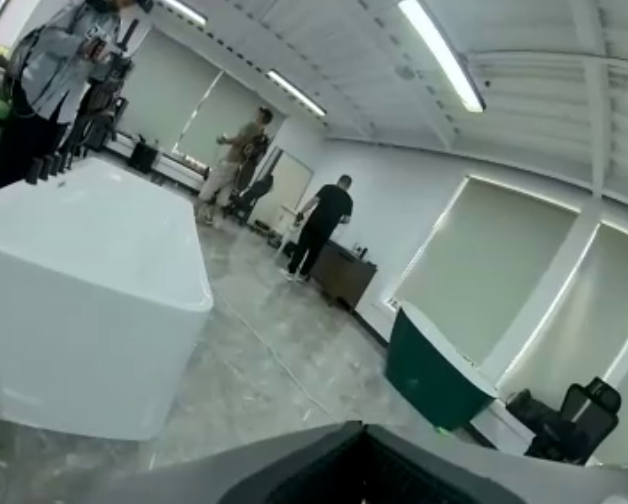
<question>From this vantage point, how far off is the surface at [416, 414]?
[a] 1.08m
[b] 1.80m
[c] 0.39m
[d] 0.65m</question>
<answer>[b]</answer>
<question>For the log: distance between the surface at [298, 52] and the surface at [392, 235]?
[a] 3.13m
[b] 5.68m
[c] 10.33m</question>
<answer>[a]</answer>
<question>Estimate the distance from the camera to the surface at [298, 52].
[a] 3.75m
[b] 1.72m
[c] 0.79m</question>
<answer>[a]</answer>
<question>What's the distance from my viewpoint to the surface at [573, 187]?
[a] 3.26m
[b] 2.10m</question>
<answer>[b]</answer>
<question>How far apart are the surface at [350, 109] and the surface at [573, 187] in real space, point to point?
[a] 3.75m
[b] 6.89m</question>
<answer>[a]</answer>
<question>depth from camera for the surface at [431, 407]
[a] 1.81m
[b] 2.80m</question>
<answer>[a]</answer>
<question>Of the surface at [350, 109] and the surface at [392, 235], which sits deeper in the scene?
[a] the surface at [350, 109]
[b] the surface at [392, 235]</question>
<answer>[a]</answer>
